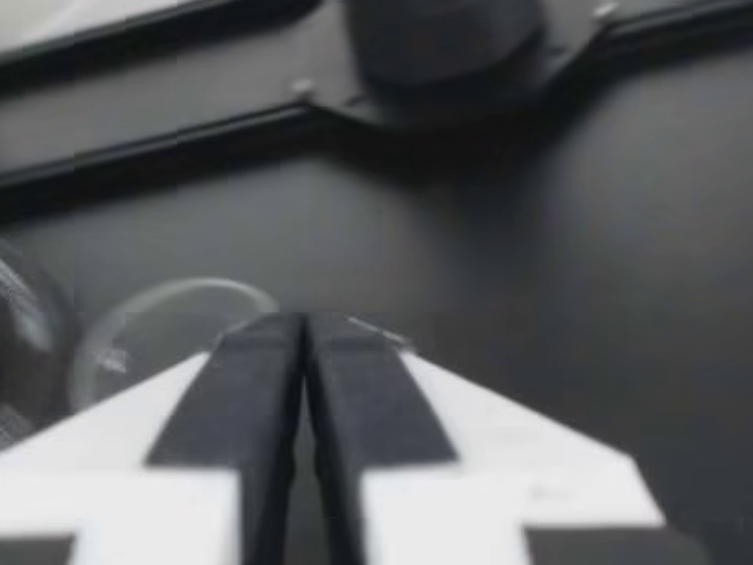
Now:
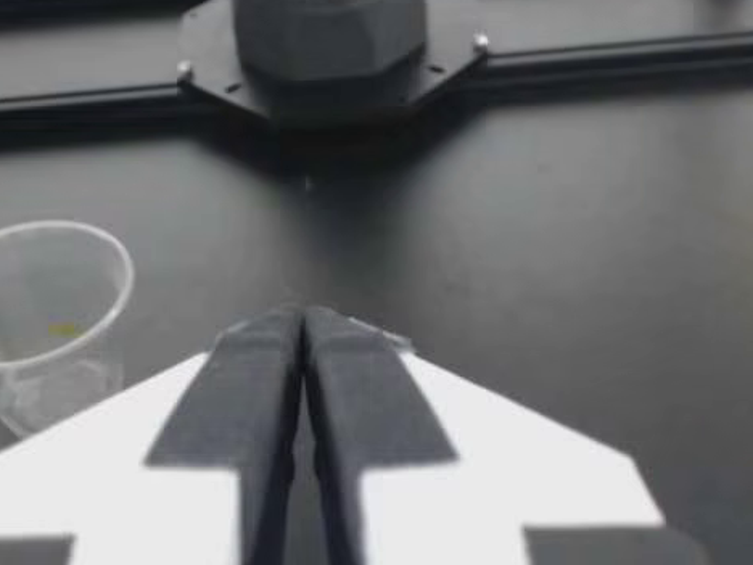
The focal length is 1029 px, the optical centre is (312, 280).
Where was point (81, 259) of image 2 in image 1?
[228, 307]
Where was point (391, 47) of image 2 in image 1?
[506, 36]
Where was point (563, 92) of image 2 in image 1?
[694, 52]
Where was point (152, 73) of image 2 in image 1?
[272, 94]
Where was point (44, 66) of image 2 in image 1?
[167, 99]
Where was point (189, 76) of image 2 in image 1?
[307, 94]
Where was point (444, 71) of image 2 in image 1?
[566, 51]
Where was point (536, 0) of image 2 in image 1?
out of view
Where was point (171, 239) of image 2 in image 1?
[311, 264]
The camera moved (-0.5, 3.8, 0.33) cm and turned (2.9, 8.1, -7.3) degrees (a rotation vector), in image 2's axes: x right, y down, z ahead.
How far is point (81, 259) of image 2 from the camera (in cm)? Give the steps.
Match in image 1: (228, 307)
Lens distortion: small
Corrected for the turn = (228, 307) rotated by (-2.9, -8.1, 7.3) degrees = (73, 340)
Parallax in y = 340 − 259 = 81 px
Pixels from centre = 340 − 280 = 60 px
Depth = (focal length × move down − pixels from centre × move ahead) ÷ parallax = (1029 × 3.8 − 60 × 0.33) ÷ 81 = (3910.2 − 19.8) ÷ 81 = 3890.4 ÷ 81 = 48.0 cm
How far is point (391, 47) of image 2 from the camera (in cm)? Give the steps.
Match in image 1: (506, 36)
Lens distortion: small
Corrected for the turn = (506, 36) rotated by (-2.9, -8.1, 7.3) degrees = (383, 111)
Parallax in y = 111 − 47 = 64 px
Pixels from centre = 111 − 280 = -169 px
Depth = (focal length × move down − pixels from centre × move ahead) ÷ parallax = (1029 × 3.8 − (-169) × 0.33) ÷ 64 = (3910.2 − (-55.77)) ÷ 64 = 3965.97 ÷ 64 = 62.0 cm
